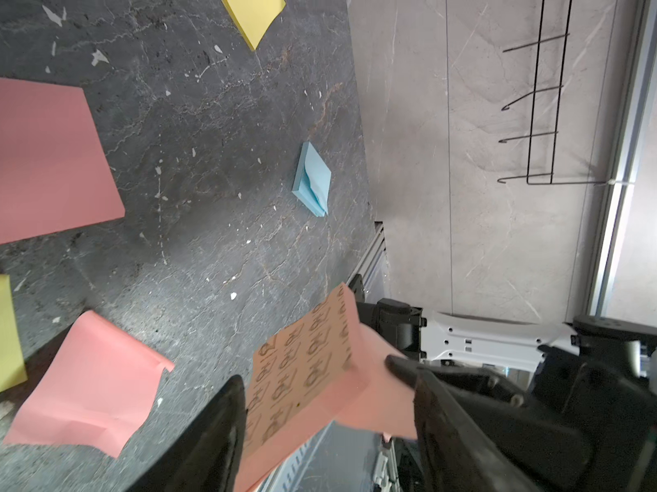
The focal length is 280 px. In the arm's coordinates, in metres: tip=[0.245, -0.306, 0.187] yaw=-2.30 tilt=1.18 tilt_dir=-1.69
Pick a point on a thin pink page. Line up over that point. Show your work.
Thin pink page: at (26, 181)
Where the gripper would land: (92, 336)
Error right in the image ≈ -0.034 m
Error up in the image ≈ 0.081 m
Image right, in the arm's axes = (cos(yaw), sin(yaw)) = (cos(-2.30), sin(-2.30)) = (-0.666, -0.746)
Image up, in the arm's axes = (-sin(yaw), cos(yaw)) = (0.746, -0.666)
Move = error right × image right + error up × image up = -0.034 × (-0.666, -0.746) + 0.081 × (0.746, -0.666) = (0.083, -0.029) m
Target = tip + move = (0.245, -0.306) + (0.083, -0.029) = (0.328, -0.335) m
Length of the move = √(0.083² + (-0.029)²) = 0.088 m
Lined up before moving (within 0.02 m)? 0.088 ≥ 0.02, so no
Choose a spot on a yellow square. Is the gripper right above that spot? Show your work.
Yellow square: at (248, 17)
Where the gripper would land: (92, 336)
Error right in the image ≈ 0.111 m
Error up in the image ≈ 0.278 m
Image right, in the arm's axes = (cos(yaw), sin(yaw)) = (cos(-2.30), sin(-2.30)) = (-0.666, -0.746)
Image up, in the arm's axes = (-sin(yaw), cos(yaw)) = (0.746, -0.666)
Move = error right × image right + error up × image up = 0.111 × (-0.666, -0.746) + 0.278 × (0.746, -0.666) = (0.133, -0.268) m
Target = tip + move = (0.245, -0.306) + (0.133, -0.268) = (0.378, -0.574) m
Length of the move = √(0.133² + (-0.268)²) = 0.299 m
Lined up (within 0.02 m)? 0.299 ≥ 0.02, so no
